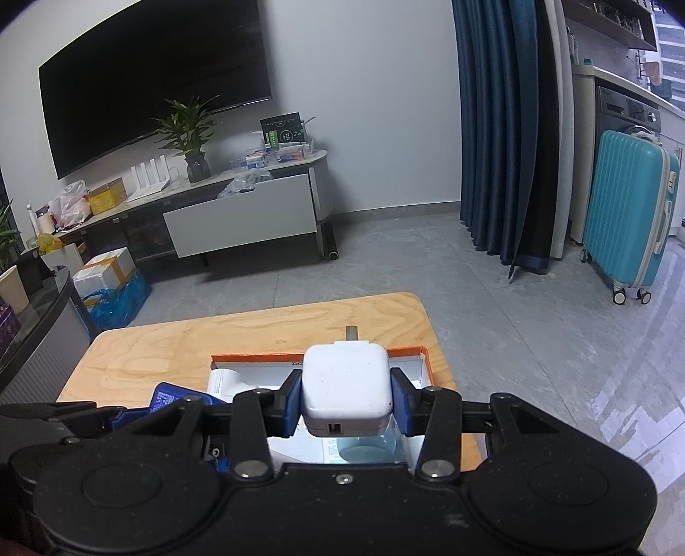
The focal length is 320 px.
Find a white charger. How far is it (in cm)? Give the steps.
Position in the image: (346, 377)
Opposite edges: (302, 389), (391, 388)
Apparent size = sqrt((391 - 302)^2 + (389 - 388)^2) = 89 px
Real size ≈ 3.4 cm
Depth = focal length * real size / apparent size = 320 * 3.4 / 89 = 12.2 cm
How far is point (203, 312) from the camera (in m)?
1.191
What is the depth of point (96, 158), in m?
1.228
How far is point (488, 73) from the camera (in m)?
0.897
